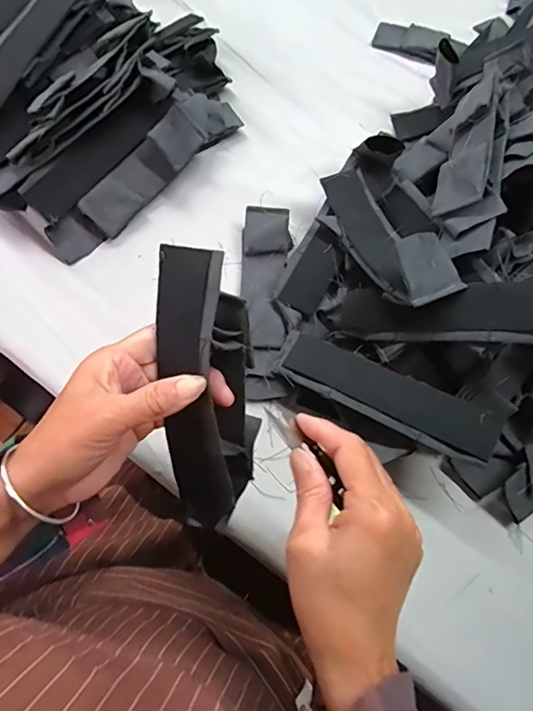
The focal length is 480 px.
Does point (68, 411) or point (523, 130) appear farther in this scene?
point (523, 130)

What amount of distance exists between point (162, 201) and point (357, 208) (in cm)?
20.8

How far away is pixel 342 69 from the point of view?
584 mm

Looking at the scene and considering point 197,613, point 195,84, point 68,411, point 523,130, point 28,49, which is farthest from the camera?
point 195,84

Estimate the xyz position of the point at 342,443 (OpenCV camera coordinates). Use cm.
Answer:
(4.3, 5.0, 27.3)

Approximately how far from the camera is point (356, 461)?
26.3 cm

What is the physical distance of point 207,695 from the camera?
238 mm

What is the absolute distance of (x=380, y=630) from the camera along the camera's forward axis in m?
0.240

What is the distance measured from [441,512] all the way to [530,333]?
0.180 m

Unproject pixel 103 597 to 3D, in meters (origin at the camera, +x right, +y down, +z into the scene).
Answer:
(-0.125, 0.187, 0.369)

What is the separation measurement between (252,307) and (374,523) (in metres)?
0.269

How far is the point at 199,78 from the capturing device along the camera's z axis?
0.543 metres

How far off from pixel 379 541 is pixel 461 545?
0.216 m

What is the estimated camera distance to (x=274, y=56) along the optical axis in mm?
597

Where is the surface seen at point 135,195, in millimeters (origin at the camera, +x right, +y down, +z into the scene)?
(-134, -163, 491)

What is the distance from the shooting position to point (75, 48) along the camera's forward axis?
1.590 feet

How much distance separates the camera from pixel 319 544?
0.813 ft

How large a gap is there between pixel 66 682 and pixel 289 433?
0.166m

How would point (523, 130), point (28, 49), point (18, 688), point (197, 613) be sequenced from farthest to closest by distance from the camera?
point (28, 49) > point (523, 130) > point (197, 613) > point (18, 688)

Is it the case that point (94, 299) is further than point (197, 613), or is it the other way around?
point (94, 299)

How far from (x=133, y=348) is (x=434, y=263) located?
0.766 ft

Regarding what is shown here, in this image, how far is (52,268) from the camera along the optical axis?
49.1cm

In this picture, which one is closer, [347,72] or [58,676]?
[58,676]
